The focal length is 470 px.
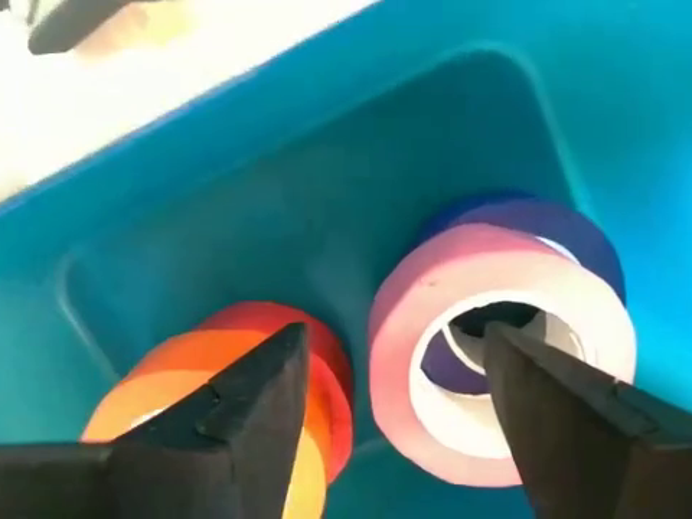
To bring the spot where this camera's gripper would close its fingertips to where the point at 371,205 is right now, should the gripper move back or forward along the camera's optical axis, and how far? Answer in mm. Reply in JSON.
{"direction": "forward", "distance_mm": 38}

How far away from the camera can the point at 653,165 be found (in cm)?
9.8

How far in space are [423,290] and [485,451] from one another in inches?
1.73

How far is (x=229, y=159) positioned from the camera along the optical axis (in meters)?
0.144

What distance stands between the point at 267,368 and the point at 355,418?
9.3 cm

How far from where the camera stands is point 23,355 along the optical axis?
15.2cm

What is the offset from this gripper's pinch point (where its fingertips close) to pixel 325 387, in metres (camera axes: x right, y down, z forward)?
(-0.020, 0.017, 0.022)

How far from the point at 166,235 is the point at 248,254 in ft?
0.090

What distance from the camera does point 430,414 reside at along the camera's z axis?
0.111 metres

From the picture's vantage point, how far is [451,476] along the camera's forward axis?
112 millimetres

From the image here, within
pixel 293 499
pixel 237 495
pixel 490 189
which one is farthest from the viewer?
pixel 490 189

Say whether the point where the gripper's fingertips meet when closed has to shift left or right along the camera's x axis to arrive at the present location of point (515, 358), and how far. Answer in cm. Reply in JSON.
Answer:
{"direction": "right", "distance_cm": 1.8}

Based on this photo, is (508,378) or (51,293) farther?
(51,293)

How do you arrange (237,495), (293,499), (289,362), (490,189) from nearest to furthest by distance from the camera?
1. (237,495)
2. (289,362)
3. (293,499)
4. (490,189)

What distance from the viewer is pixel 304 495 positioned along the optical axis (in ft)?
0.374

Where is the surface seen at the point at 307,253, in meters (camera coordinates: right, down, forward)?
(-0.012, -0.002, 0.152)

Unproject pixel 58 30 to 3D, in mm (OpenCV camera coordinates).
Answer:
(-77, -61, 125)

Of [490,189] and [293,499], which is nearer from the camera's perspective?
[293,499]

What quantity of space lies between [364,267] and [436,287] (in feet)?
0.183

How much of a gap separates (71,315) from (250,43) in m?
0.108

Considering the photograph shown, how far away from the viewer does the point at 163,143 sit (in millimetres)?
95

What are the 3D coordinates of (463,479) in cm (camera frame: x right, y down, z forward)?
(2.9, 5.3, 11.1)

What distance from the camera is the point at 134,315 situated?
6.30 inches

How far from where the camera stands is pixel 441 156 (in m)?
0.142

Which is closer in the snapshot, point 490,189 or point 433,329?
point 433,329

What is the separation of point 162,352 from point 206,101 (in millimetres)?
70

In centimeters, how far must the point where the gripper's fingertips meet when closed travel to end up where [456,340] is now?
2.7
